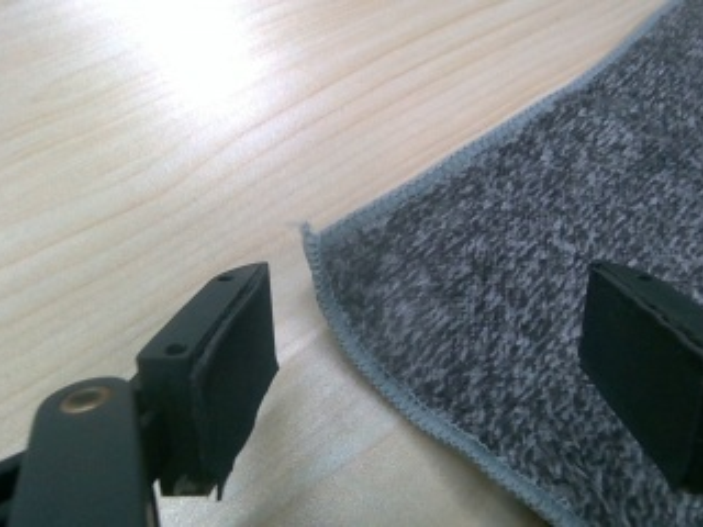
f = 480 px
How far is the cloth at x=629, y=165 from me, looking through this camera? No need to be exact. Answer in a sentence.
Its depth is about 16 cm.
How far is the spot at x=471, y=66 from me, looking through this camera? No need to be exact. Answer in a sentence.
Its depth is about 19 cm.
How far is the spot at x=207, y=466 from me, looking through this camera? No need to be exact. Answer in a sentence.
Its depth is about 7 cm.
